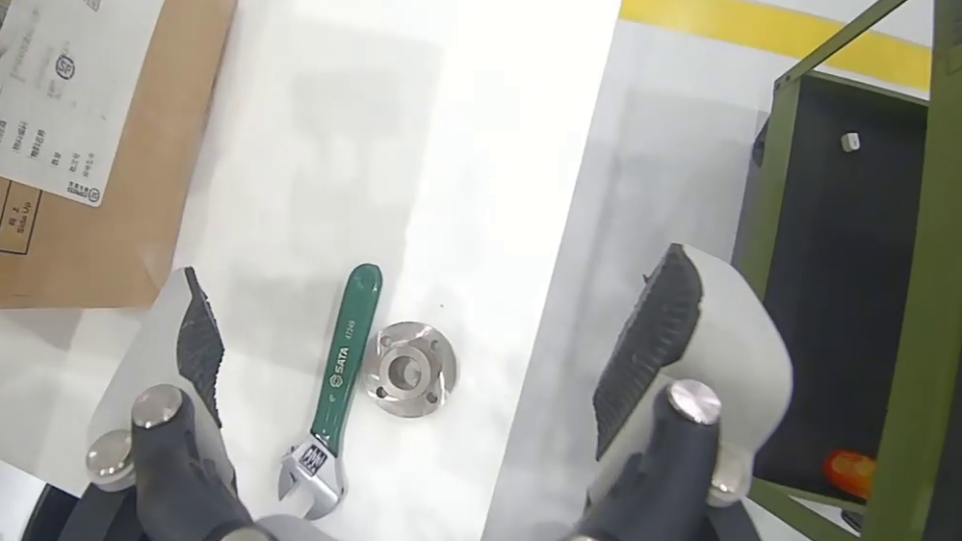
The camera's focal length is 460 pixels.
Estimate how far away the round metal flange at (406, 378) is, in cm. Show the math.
True size ≈ 5.5 cm
Edges: (395, 414), (425, 324)
Size in the image = √((425 − 395)² + (414 − 324)²) = 95 px
Depth = focal length × true size ÷ size in the image = 460 × 5.5 ÷ 95 = 26.6 cm
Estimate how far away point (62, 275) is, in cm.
22.9
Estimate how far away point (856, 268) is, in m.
0.696
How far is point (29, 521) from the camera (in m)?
0.609
